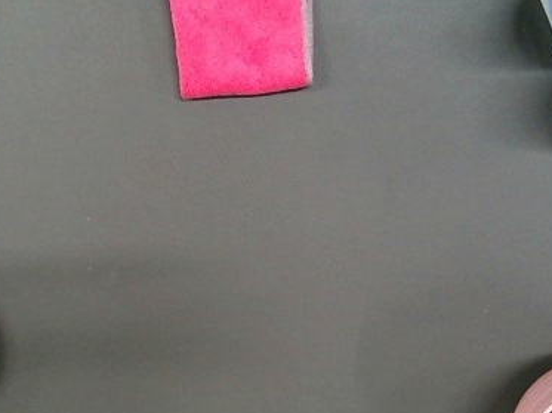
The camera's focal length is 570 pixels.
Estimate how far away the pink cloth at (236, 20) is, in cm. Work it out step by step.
Actual size ≈ 12.2 cm
Edges: (173, 26), (311, 14)
Size in pixels = √((311 − 173)² + (26 − 14)²) = 139 px
Depth = focal length × actual size ÷ size in pixels = 570 × 12.2 ÷ 139 = 50.0 cm
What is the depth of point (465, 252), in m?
0.557
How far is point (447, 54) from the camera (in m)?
0.507
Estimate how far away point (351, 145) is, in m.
0.537
